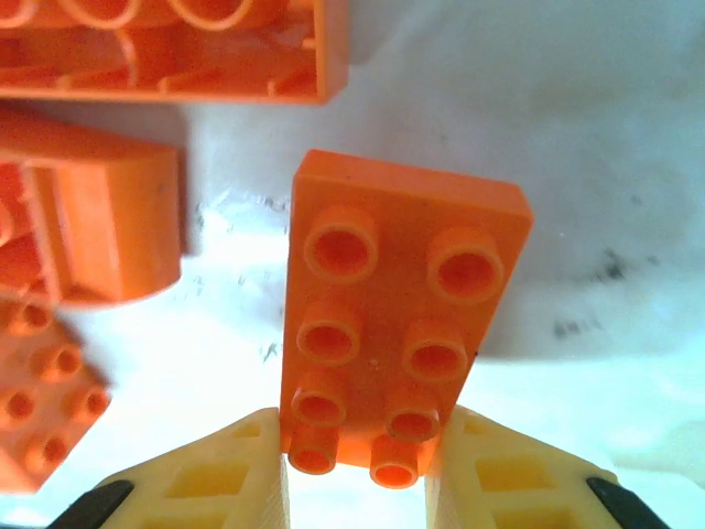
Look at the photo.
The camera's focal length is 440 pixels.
point-to-point distance the surface at (648,403)–the orange brick at (402,298): 3.2 inches
estimated depth of the orange brick at (402,298): 2.5 inches
depth reading for the surface at (584,274): 3.5 inches
distance from camera to the surface at (342,96): 3.2 inches
